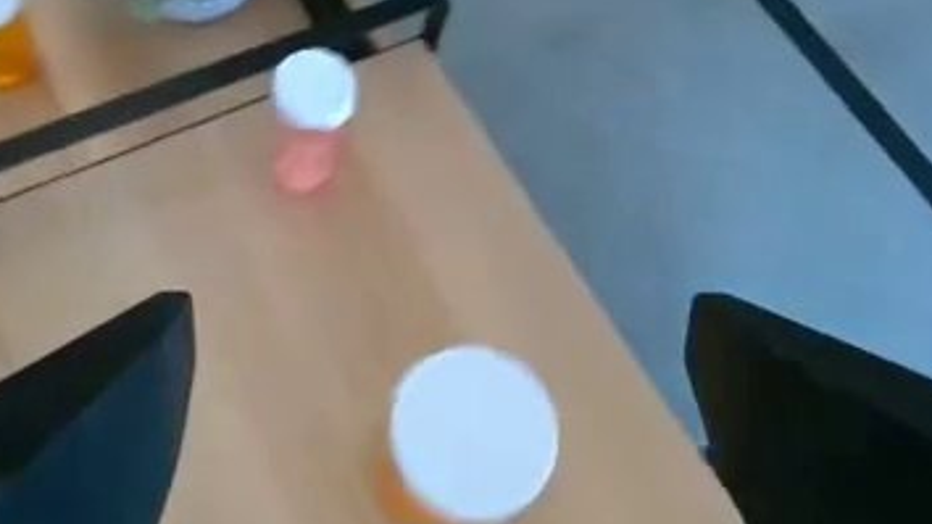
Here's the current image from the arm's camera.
<question>How much should the hand move in the plane perpendicular to the gripper's axis to point right at the upright orange bottle, in millimeters? Tell me briefly.</question>
<answer>Move 20 mm right and 82 mm down.</answer>
<question>How far ahead, along the approach direction, is the upright orange bottle from the gripper fingers, in millimeters? Tell me briefly.</question>
<answer>About 93 mm along the axis.</answer>
